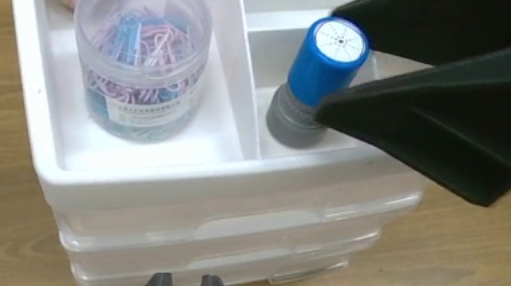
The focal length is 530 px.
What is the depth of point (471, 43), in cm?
22.8
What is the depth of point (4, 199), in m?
0.455
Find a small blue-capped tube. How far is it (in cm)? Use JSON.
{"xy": [333, 52], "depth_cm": 21.6}
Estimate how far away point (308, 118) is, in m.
0.247
